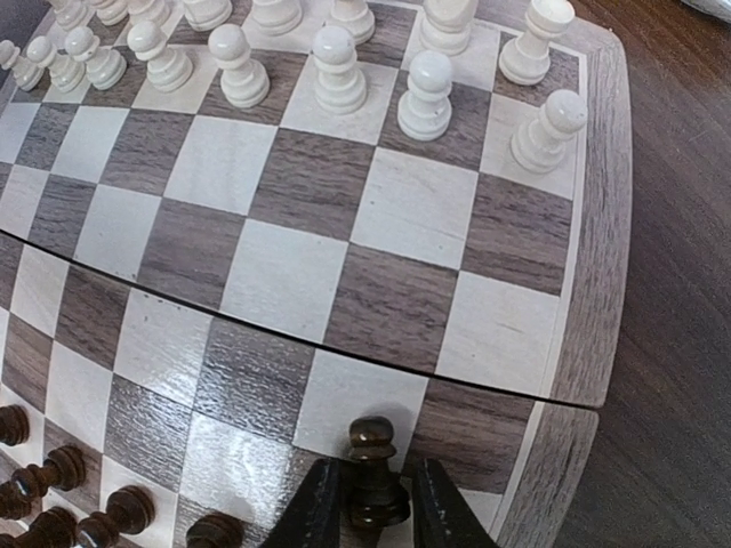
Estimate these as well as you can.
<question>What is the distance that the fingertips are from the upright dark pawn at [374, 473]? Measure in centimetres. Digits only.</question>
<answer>0.5</answer>
